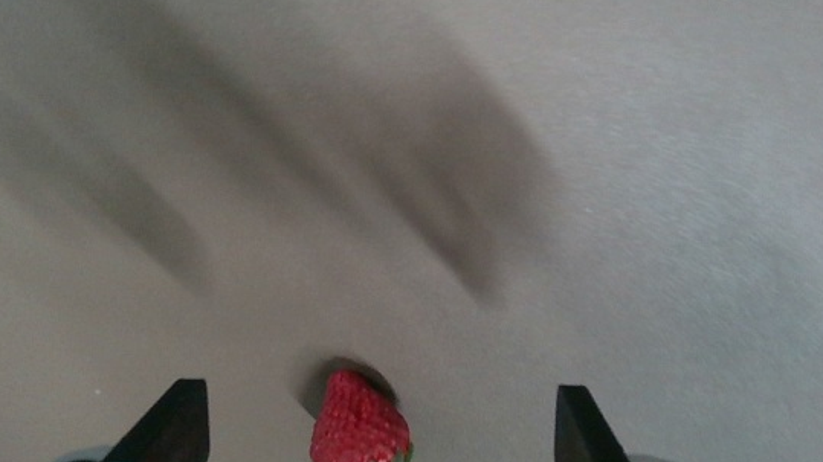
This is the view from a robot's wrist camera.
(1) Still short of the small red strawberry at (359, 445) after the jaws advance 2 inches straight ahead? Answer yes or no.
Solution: No.
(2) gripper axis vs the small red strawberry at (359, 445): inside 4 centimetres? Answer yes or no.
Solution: Yes.
